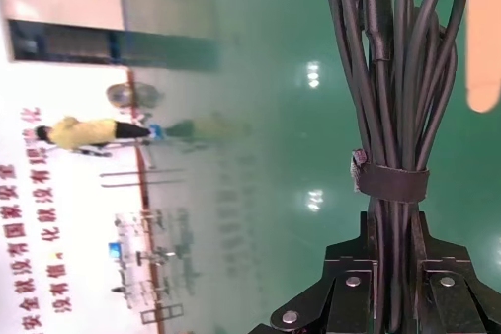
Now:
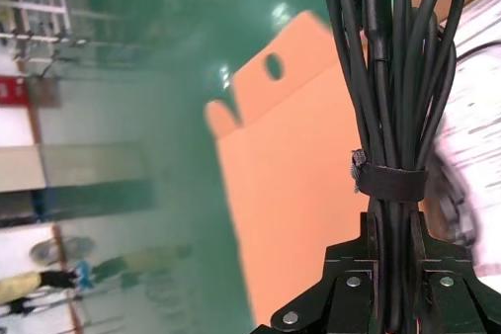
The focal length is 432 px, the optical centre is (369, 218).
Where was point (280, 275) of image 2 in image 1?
[481, 29]
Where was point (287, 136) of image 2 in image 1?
out of view
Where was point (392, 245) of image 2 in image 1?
moved
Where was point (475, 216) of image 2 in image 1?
out of view
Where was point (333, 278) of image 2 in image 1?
on the gripper
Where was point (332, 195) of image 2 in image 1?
out of view
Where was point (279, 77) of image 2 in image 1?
out of view
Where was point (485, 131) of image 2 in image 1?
out of view
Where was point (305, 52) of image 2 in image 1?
out of view
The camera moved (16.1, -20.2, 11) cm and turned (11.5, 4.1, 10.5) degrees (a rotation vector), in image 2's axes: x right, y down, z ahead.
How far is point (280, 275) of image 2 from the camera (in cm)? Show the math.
Match in image 1: (481, 29)
Lens distortion: small
With the camera's turn undone = (481, 29) rotated by (-11.5, -4.1, -10.5) degrees = (417, 114)
Shift in y = 114 − 275 = -161 px
Pixels from centre = 114 − 218 = -104 px
Depth = (focal length × move down − pixels from centre × move ahead) ÷ shift = (432 × (-20.2) − (-104) × 11) ÷ (-161) = (-8726.4 − (-1144)) ÷ (-161) = -7582.4 ÷ (-161) = 47.1 cm
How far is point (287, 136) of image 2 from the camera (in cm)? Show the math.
Match in image 1: out of view, so can't triangulate
Depth ≈ 42.3 cm
